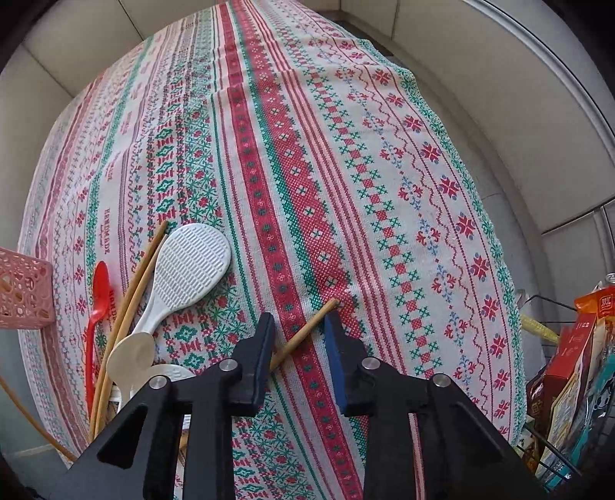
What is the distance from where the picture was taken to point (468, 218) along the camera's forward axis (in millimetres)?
129

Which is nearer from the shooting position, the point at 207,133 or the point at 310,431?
the point at 310,431

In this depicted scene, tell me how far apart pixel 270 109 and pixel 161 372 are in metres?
0.20

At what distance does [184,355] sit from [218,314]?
0.04 m

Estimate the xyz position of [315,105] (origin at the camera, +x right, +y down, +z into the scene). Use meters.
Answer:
(0.011, -0.117, 0.152)

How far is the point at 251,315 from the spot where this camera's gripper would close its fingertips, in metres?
0.03

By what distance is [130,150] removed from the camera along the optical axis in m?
0.16

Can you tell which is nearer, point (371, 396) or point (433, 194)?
point (371, 396)

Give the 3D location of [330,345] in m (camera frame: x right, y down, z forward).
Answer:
(0.014, 0.039, 0.102)

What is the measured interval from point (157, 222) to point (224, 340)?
9.6cm

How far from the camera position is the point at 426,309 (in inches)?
4.87

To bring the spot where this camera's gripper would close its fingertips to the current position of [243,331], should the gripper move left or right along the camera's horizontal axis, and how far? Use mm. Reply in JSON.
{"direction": "left", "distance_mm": 34}

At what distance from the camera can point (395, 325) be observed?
0.407ft

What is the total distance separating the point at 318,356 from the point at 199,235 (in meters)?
0.10

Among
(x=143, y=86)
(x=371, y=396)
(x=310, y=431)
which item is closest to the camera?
(x=371, y=396)

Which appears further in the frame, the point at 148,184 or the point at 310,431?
the point at 148,184

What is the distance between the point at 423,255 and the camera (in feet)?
0.42

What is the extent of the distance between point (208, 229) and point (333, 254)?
7.8 cm

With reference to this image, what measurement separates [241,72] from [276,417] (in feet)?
0.95

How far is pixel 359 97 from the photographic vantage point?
15.1 cm

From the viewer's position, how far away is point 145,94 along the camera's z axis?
190 millimetres

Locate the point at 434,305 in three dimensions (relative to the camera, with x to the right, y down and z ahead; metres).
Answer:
(0.080, 0.028, 0.124)

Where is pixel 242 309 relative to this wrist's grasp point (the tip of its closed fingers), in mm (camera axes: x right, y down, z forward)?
(-34, -8, 1)

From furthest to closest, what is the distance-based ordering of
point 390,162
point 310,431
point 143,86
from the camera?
point 143,86 > point 390,162 > point 310,431

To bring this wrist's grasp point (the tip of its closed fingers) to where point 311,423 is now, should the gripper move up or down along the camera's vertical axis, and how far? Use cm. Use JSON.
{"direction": "down", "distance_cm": 6.1}

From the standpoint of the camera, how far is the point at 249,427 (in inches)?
4.65

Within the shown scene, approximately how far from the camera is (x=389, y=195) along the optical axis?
5.41 inches
